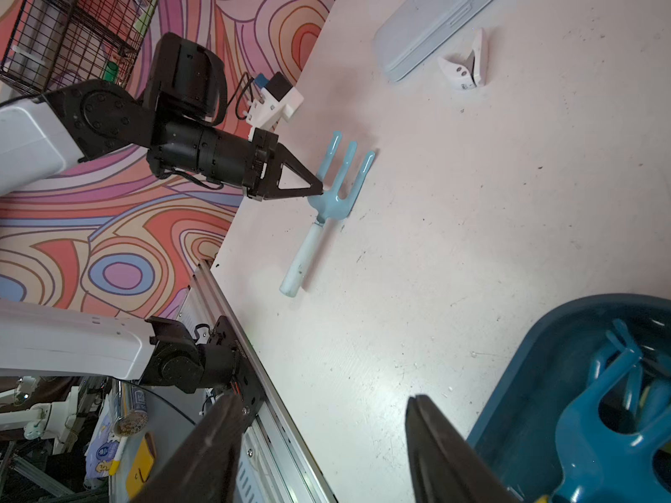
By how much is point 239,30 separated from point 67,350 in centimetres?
60.3

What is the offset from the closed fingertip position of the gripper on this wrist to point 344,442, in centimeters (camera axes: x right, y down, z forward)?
(1.1, 14.5, 21.5)

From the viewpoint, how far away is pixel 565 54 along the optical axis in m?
0.276

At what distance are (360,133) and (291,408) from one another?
37.9 centimetres

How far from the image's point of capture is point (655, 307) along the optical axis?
0.488ft

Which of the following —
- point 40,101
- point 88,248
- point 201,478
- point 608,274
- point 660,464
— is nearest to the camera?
point 201,478

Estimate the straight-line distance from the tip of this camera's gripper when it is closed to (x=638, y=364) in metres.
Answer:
0.195

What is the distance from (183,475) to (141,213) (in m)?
0.656

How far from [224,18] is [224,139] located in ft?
1.315

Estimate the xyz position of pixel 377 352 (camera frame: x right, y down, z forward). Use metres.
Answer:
(0.046, 0.105, 0.315)

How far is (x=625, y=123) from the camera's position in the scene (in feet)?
0.759

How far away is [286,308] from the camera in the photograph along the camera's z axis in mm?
431

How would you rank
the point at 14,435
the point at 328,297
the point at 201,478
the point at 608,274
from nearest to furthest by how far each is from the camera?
the point at 201,478
the point at 608,274
the point at 328,297
the point at 14,435

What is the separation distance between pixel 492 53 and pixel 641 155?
188 mm

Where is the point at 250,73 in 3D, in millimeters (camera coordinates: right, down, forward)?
(-188, -364, 613)

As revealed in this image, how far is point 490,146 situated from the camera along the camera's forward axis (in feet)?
0.975

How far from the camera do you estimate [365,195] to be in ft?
1.283

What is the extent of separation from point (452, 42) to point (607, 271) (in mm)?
313

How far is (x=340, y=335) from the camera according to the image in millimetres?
353

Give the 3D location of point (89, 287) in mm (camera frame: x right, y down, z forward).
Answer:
(-517, 70, 580)

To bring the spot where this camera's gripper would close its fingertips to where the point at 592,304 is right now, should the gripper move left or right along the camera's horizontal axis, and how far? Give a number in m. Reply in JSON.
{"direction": "right", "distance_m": 0.149}

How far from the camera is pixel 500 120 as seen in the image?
298mm

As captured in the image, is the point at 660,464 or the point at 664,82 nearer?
the point at 660,464

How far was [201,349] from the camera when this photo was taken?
1.438 ft

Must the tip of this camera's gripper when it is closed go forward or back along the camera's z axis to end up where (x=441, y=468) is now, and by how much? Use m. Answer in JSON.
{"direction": "back", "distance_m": 0.027}

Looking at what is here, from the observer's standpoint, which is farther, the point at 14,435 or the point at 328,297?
the point at 14,435

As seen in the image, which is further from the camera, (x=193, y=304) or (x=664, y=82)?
(x=193, y=304)
